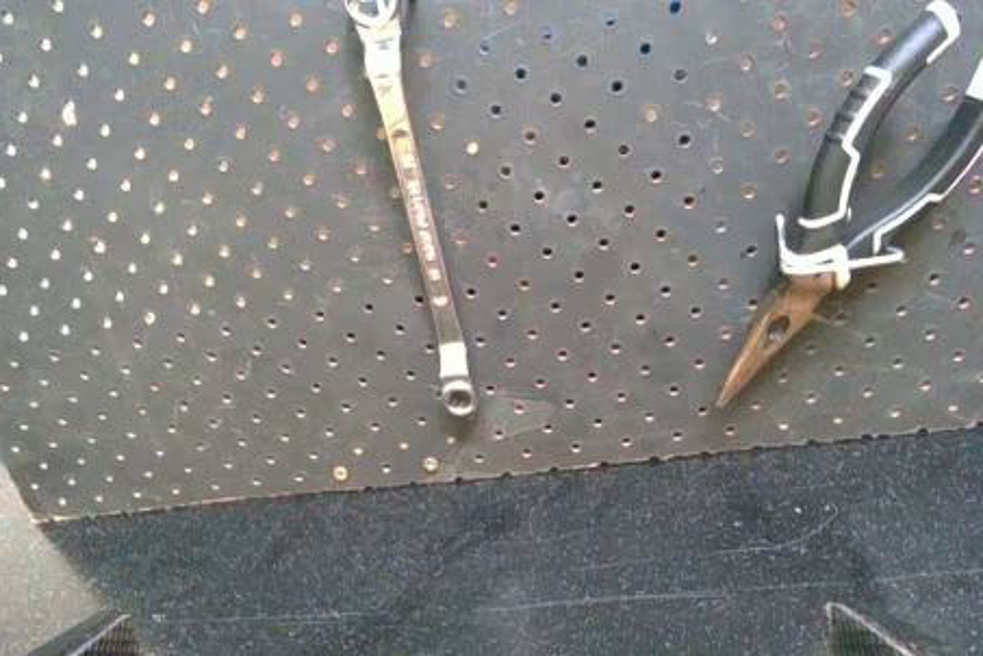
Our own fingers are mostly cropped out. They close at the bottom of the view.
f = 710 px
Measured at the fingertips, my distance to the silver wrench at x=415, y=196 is 25 centimetres.
